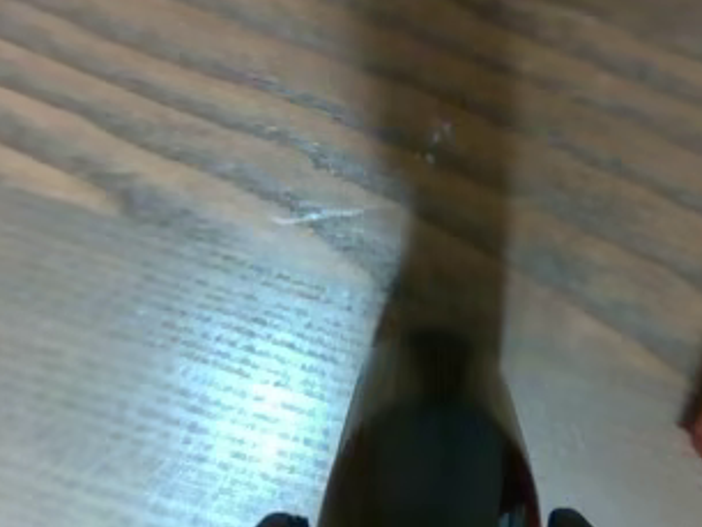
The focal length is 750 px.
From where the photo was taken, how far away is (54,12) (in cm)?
16.6

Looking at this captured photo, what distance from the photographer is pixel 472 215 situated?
16.8cm

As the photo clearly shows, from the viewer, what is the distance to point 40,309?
18.2 centimetres

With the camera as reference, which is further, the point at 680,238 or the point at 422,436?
the point at 680,238

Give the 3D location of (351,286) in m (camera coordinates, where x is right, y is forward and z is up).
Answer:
(0.000, 0.174, -0.005)

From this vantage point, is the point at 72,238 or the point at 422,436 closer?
the point at 422,436

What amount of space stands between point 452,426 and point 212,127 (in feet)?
0.31

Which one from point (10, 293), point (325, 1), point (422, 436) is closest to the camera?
point (422, 436)

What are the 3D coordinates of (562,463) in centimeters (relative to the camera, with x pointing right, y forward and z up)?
(5.3, 18.1, -5.0)

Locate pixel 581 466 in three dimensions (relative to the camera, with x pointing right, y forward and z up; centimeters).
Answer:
(5.7, 18.1, -5.0)

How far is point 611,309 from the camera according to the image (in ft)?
0.56

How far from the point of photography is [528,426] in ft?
0.59

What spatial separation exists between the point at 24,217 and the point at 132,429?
0.06 m

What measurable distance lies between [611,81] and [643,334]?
5.9 cm

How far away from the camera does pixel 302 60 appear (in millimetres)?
163

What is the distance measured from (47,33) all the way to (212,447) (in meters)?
0.10

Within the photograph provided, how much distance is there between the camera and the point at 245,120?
167mm

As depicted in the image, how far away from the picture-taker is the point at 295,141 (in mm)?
168

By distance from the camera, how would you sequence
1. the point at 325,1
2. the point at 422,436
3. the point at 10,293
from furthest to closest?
the point at 10,293, the point at 325,1, the point at 422,436

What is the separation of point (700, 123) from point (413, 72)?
6.4 cm

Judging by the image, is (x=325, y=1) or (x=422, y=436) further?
(x=325, y=1)

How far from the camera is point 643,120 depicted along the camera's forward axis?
16.0 centimetres

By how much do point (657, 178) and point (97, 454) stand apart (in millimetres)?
150
